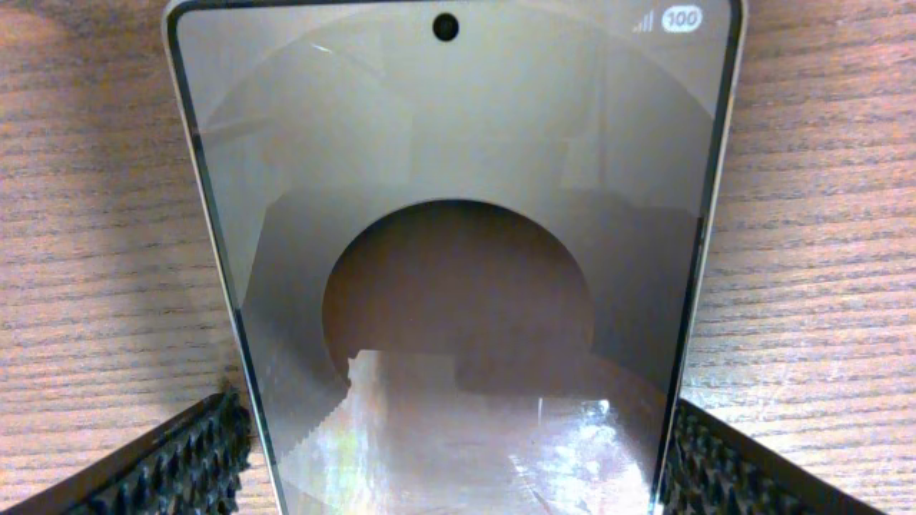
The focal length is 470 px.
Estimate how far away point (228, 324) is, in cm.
8.9
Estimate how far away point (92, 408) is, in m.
0.10
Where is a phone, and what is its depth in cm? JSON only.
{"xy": [460, 149], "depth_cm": 6.6}
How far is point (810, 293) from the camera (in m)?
0.09
